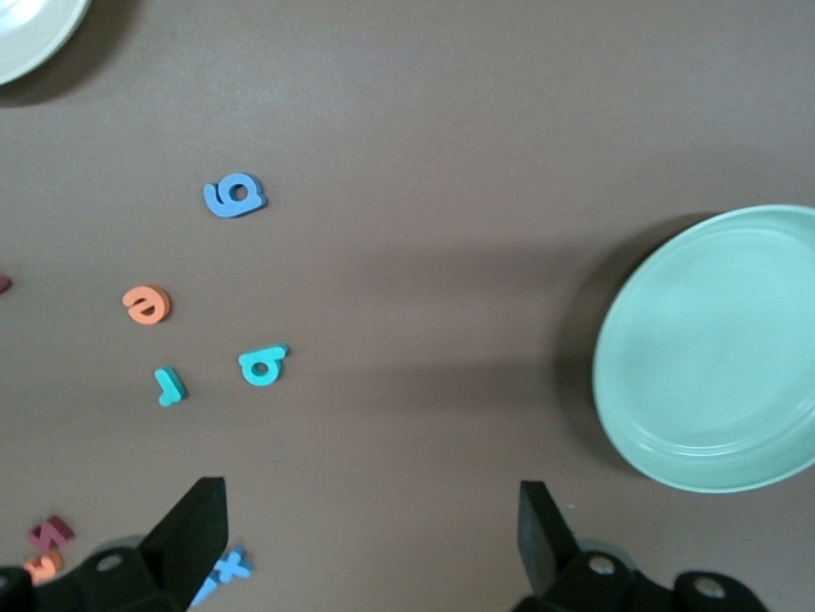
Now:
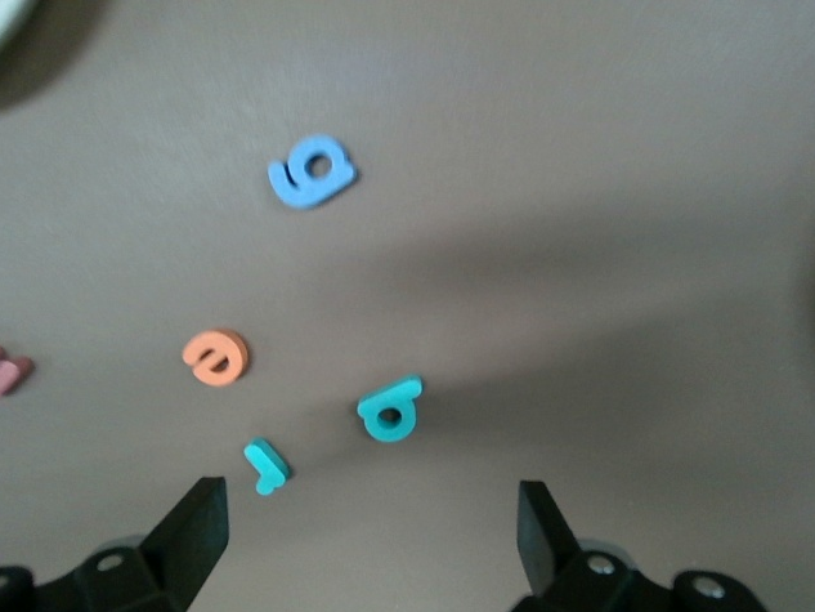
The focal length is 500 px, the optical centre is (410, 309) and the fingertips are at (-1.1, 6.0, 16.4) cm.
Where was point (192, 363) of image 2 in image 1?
[128, 305]
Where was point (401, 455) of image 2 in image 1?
[264, 396]
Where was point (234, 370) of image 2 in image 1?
[158, 316]
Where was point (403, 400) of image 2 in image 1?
[271, 359]
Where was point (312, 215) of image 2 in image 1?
[229, 223]
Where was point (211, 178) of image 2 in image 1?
[164, 183]
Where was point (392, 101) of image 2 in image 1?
[298, 159]
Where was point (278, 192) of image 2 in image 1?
[208, 203]
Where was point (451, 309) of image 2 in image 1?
[314, 305]
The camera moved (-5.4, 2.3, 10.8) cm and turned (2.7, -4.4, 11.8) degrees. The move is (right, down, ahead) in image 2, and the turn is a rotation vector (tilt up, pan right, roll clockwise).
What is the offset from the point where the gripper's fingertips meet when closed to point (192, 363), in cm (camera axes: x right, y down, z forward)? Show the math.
Match in image 1: (128, 305)
Lens distortion: small
Without the rotation = (128, 305) rotated by (-2.7, 4.4, -11.8) degrees = (183, 380)
Parallax in y = 380 − 363 = 17 px
Pixels from centre = 380 − 309 = 71 px
Depth = (focal length × move down − pixels from centre × move ahead) / parallax = (500 × 2.3 − 71 × 10.8) / 17 = (1150 − 766.8) / 17 = 383.2 / 17 = 22.5 cm
Right of the camera = (x − centre x) × depth / focal length = (192 − 410) × 22.5 / 500 = -9.8 cm
Down from the camera = (y − centre y) × depth / focal length = (363 − 309) × 22.5 / 500 = 2.4 cm
From the fingertips = (right, down, depth) − fingertips = (-9.8, 2.4, 22.5) − (-1.1, 6.0, 16.4) = (-8.7, -3.6, 6.1) cm
Would the fingertips close on that exact spot? no
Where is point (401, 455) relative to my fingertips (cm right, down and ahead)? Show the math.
Match in image 1: (264, 396)
Lens distortion: small
Without the rotation = (264, 396) rotated by (-2.7, 4.4, -11.8) degrees = (326, 443)
Parallax in x = 326 − 401 = -75 px
Pixels from centre = 326 − 410 = -84 px
Depth = (focal length × move right − pixels from centre × move ahead) / parallax = (500 × (-5.4) − (-84) × 10.8) / (-75) = (-2700 − (-907.2)) / (-75) = -1792.8 / (-75) = 23.9 cm
Right of the camera = (x − centre x) × depth / focal length = (401 − 410) × 23.9 / 500 = -0.4 cm
Down from the camera = (y − centre y) × depth / focal length = (455 − 309) × 23.9 / 500 = 7.0 cm
From the fingertips = (right, down, depth) − fingertips = (-0.4, 7.0, 23.9) − (-1.1, 6.0, 16.4) = (0.7, 1.0, 7.5) cm
Would the fingertips close on that exact spot? no
